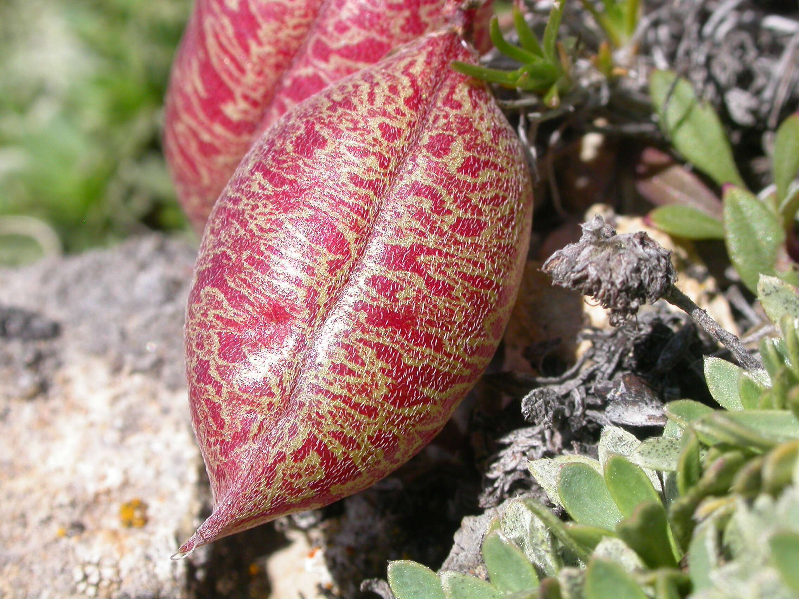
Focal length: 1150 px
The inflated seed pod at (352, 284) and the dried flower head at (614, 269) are 16 mm apart.
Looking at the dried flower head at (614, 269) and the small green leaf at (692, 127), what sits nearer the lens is the dried flower head.
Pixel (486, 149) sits 78 mm from the camera.
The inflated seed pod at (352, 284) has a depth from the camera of 73 mm.
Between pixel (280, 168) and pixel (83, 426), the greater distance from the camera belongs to pixel (83, 426).
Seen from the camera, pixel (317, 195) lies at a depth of 74 mm.
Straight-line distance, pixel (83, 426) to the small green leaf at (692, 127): 56 mm.
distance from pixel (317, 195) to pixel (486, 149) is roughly 12 mm
